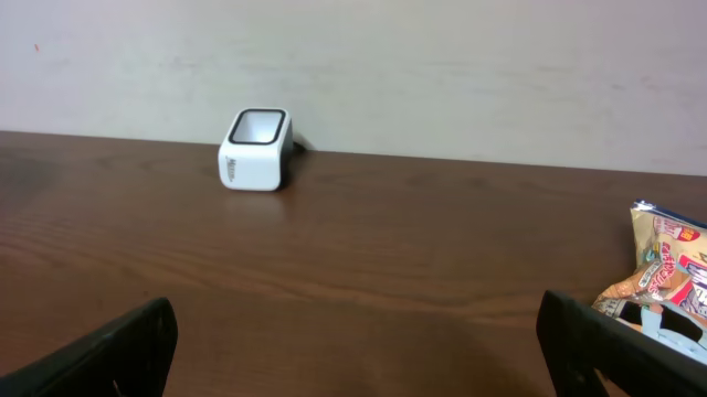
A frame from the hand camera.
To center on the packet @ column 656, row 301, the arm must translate right.
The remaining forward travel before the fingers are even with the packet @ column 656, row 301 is 14.7 centimeters.
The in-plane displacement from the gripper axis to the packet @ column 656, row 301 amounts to 23.7 centimeters right and 11.7 centimeters down.
